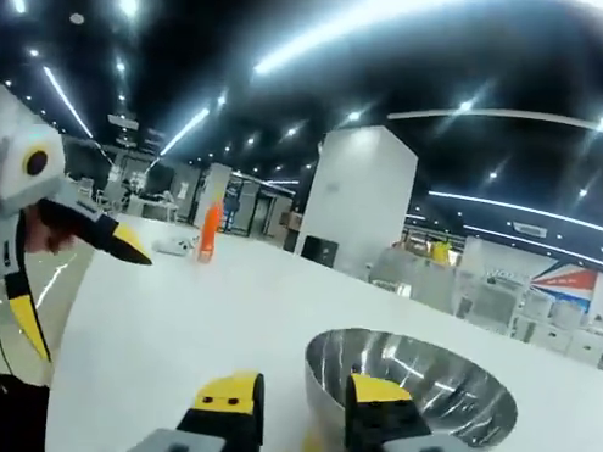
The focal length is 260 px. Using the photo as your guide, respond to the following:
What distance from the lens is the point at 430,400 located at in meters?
0.185

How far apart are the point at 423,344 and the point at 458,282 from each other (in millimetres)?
2157

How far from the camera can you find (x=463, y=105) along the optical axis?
2.155 m

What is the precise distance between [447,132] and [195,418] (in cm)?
389.2

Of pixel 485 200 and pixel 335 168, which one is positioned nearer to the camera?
pixel 335 168

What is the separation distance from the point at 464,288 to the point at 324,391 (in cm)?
233.7

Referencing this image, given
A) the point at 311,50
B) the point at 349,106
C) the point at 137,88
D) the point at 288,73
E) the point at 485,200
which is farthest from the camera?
the point at 485,200

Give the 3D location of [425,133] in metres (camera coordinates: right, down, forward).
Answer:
(1.797, -1.398, 3.297)

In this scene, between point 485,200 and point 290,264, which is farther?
point 485,200

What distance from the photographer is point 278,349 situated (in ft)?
1.167

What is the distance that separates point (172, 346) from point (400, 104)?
134.16 inches

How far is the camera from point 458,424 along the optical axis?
5.50 inches

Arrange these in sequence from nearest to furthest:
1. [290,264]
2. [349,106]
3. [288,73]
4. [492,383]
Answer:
[492,383] < [290,264] < [288,73] < [349,106]

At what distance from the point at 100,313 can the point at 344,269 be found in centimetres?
290.4

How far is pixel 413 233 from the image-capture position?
19.402 ft

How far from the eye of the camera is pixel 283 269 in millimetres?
1039

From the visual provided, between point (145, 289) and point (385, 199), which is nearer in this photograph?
point (145, 289)

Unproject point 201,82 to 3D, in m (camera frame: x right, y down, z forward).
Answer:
(-1.564, -2.320, 3.412)

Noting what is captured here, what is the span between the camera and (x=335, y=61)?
2487 millimetres

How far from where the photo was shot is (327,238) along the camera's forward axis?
3331 millimetres

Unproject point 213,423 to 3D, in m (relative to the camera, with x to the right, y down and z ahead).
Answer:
(-0.027, 0.058, 0.057)

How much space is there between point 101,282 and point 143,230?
2.454ft

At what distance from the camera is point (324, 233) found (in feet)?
11.124
